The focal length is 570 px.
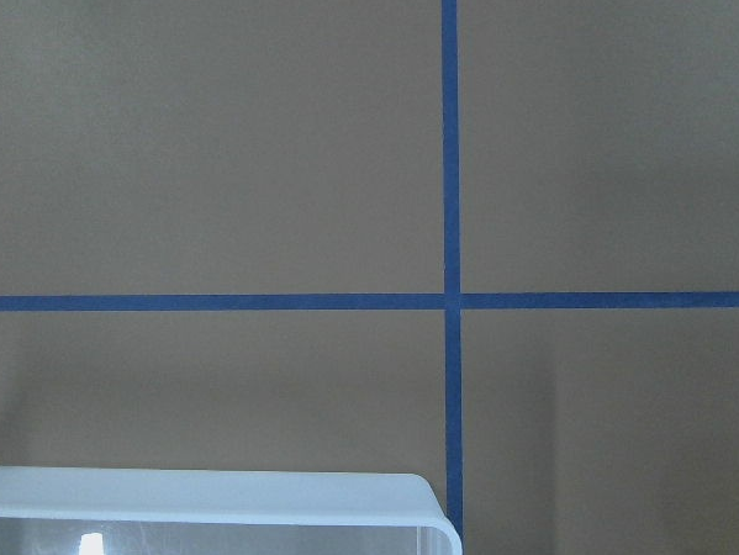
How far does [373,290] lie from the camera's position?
361mm

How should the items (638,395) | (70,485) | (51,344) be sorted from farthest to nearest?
1. (51,344)
2. (638,395)
3. (70,485)

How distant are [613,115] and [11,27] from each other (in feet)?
1.301

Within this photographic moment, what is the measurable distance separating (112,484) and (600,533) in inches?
11.35

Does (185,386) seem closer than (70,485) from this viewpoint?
No

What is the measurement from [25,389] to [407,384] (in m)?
0.246

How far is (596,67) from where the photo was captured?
0.361 metres

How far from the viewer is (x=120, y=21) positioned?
1.248 feet

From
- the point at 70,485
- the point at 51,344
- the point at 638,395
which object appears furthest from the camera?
the point at 51,344

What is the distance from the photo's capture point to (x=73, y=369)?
0.369 metres

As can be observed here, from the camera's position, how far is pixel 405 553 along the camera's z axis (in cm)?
34.9

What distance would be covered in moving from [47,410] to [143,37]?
9.81 inches

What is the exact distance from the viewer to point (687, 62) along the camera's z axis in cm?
35.8

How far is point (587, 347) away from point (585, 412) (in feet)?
0.132

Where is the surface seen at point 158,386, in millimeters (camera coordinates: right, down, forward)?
(-134, 69, 365)

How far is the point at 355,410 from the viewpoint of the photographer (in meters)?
0.358

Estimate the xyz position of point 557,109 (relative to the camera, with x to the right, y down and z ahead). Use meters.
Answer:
(0.118, -0.106, 0.361)

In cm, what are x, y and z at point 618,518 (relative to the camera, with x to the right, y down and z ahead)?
(15.2, 14.7, 34.5)

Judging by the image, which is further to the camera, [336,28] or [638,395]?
[336,28]

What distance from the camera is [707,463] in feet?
1.127

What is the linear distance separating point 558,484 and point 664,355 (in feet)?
0.335

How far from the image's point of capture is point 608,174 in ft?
1.170
